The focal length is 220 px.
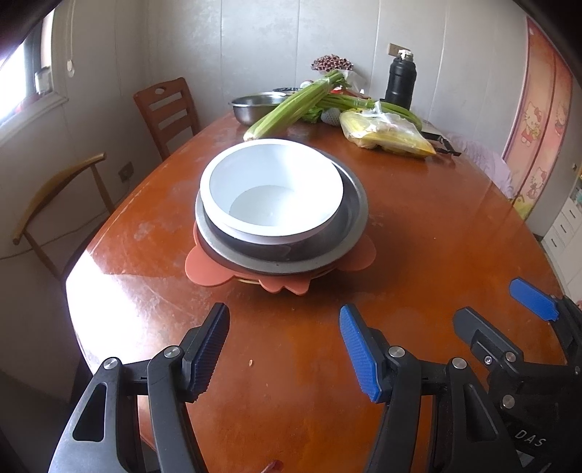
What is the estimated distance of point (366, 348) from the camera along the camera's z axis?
0.079m

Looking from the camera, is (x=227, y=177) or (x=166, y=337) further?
(x=227, y=177)

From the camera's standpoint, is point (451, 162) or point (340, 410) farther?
point (451, 162)

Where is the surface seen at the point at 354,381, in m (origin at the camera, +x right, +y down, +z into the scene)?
(0.051, 0.098, 0.142)

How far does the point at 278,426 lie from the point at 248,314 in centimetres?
9.3

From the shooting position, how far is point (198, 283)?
16.0 cm

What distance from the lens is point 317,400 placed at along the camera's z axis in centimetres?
13.3

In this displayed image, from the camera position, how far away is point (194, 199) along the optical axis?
0.933 feet

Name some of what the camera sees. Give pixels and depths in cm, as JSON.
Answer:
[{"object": "wooden table", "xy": [437, 255], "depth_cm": 22.8}, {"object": "orange flower-shaped plate", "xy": [204, 266], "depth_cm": 16.9}, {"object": "steel bowl", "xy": [349, 218], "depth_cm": 17.9}, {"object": "black flask", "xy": [400, 80], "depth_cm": 53.9}, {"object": "white bowl", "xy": [271, 193], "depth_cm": 21.2}, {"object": "steel basin", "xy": [255, 106], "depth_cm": 43.4}]

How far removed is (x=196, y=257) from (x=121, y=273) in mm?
112

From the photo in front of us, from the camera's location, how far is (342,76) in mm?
497

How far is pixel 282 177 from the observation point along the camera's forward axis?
20.9cm

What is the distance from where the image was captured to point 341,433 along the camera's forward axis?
114mm

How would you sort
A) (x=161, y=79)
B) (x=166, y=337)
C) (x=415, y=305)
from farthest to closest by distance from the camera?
(x=161, y=79), (x=415, y=305), (x=166, y=337)

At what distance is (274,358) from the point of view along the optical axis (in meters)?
0.154

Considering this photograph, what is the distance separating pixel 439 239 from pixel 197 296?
11.55 inches

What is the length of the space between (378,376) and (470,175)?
627 millimetres

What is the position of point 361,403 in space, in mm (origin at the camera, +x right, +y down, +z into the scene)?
(55, 112, 130)
